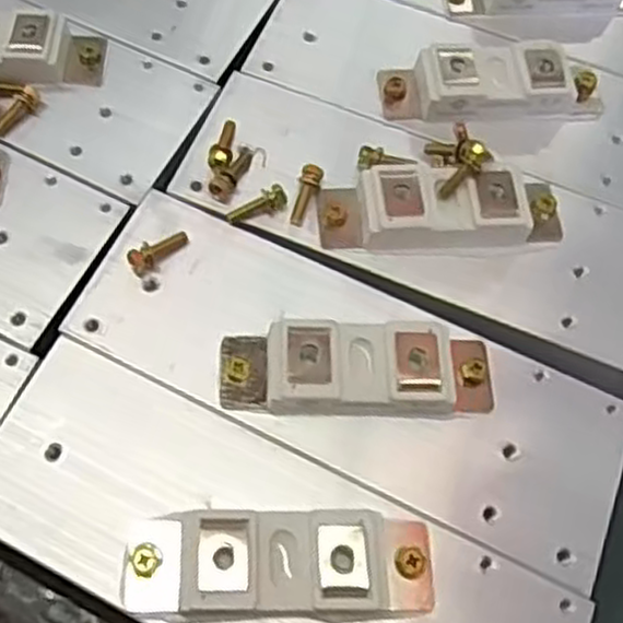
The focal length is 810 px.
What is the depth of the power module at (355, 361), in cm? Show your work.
Opposite edges: (218, 366), (490, 368)
Physical size ≈ 8.9 cm
Apparent size = √((490 − 218)² + (368 − 366)²) = 272 px
Distance from the camera = focal length × physical size ÷ apparent size = 810 × 8.9 ÷ 272 = 26.5 cm
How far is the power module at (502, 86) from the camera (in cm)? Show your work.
Opposite edges: (378, 87), (598, 78)
Physical size ≈ 9.0 cm
Apparent size = √((598 − 378)² + (87 − 78)²) = 220 px
Distance from the camera = focal length × physical size ÷ apparent size = 810 × 9.0 ÷ 220 = 33.1 cm
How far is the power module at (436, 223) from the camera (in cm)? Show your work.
Opposite edges: (316, 209), (557, 211)
Physical size ≈ 8.9 cm
Apparent size = √((557 − 316)² + (211 − 209)²) = 241 px
Distance from the camera = focal length × physical size ÷ apparent size = 810 × 8.9 ÷ 241 = 29.9 cm
